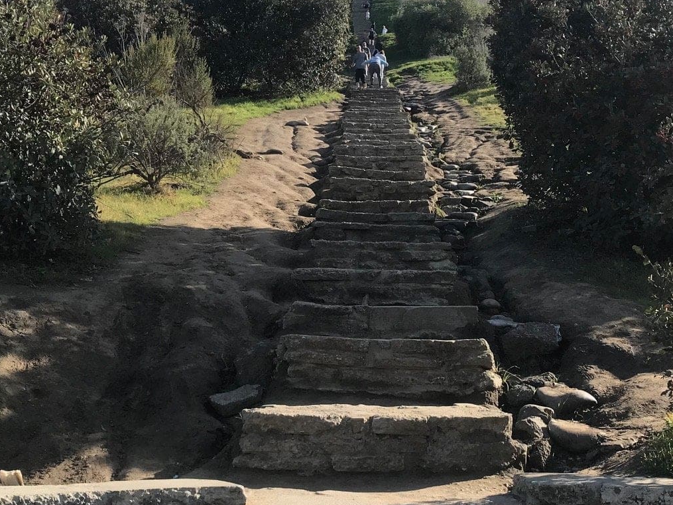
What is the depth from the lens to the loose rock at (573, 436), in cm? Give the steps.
Edges: (547, 427), (599, 442)
Physical size parallel to the image plane ≈ 37.0 cm
Size in the image = sqrt((599 - 547)^2 + (442 - 427)^2) = 54 px
Focal length ≈ 920 px
Distance from the camera = focal length * physical size / size in the image = 920 * 37.0 / 54 = 630.4 cm
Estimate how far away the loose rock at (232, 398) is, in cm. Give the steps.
Edges: (209, 406), (263, 390)
Physical size parallel to the image plane ≈ 41.7 cm
Size in the image = sqrt((263 - 209)^2 + (406 - 390)^2) = 56 px
Distance from the camera = focal length * physical size / size in the image = 920 * 41.7 / 56 = 685.1 cm
